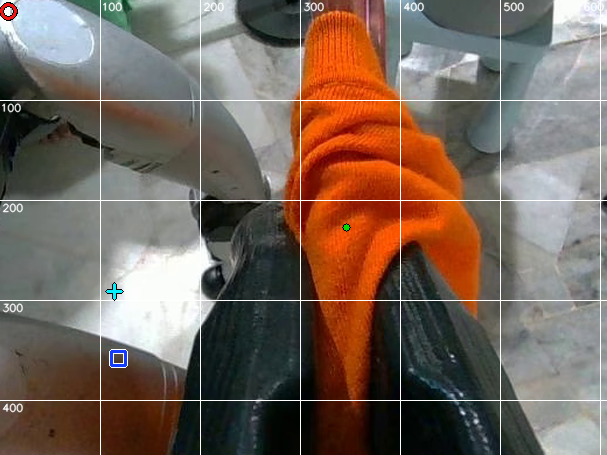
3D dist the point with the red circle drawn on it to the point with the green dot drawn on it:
280 mm.
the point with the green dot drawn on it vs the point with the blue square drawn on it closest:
The point with the green dot drawn on it.
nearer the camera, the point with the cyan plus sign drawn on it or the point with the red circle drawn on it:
The point with the red circle drawn on it.
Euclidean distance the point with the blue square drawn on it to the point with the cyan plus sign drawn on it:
670 mm.
